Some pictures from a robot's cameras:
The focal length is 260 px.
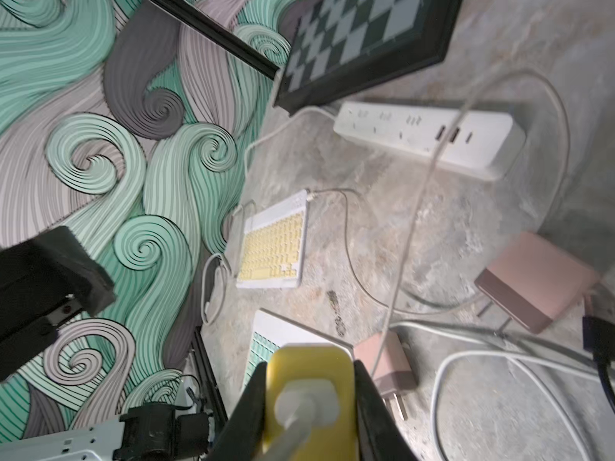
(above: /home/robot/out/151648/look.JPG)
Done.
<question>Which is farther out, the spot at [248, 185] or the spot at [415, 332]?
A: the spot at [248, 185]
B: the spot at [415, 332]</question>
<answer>A: the spot at [248, 185]</answer>
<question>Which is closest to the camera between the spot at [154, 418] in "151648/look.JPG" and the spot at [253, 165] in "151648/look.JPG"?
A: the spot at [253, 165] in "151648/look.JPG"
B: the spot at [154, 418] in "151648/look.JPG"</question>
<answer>B: the spot at [154, 418] in "151648/look.JPG"</answer>
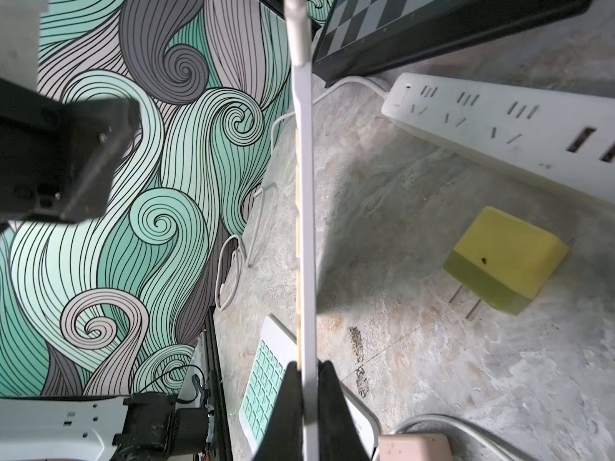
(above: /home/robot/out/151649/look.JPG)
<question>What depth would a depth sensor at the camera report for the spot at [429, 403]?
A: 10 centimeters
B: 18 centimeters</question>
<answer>B: 18 centimeters</answer>
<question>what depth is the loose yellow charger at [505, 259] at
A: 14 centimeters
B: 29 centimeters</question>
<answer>A: 14 centimeters</answer>
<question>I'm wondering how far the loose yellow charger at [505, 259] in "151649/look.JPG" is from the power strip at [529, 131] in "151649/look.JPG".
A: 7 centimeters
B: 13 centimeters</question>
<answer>A: 7 centimeters</answer>
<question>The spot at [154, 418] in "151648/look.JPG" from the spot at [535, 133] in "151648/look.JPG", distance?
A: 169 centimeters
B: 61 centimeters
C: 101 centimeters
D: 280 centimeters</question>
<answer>B: 61 centimeters</answer>
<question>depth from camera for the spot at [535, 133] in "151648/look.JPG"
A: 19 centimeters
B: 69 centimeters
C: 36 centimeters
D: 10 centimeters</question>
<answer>A: 19 centimeters</answer>
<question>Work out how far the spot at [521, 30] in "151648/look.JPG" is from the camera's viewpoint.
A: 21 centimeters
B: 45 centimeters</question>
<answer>A: 21 centimeters</answer>
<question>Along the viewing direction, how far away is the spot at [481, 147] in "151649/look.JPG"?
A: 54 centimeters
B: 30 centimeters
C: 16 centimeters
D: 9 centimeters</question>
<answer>C: 16 centimeters</answer>
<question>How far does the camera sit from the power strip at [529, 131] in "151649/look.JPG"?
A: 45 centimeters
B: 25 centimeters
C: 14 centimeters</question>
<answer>C: 14 centimeters</answer>
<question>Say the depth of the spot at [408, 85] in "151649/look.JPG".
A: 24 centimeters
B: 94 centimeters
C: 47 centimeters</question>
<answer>A: 24 centimeters</answer>
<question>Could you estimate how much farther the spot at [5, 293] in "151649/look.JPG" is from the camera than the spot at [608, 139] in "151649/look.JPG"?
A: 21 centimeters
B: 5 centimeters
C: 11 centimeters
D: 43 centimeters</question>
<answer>D: 43 centimeters</answer>
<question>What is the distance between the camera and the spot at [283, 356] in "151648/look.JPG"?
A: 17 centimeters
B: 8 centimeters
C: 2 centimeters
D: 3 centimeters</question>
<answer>B: 8 centimeters</answer>
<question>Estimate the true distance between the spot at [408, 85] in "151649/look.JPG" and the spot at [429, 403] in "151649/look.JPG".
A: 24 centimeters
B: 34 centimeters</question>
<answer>A: 24 centimeters</answer>
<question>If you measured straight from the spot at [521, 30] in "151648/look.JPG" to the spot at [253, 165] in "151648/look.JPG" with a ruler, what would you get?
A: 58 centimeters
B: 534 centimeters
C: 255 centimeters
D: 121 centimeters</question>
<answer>A: 58 centimeters</answer>
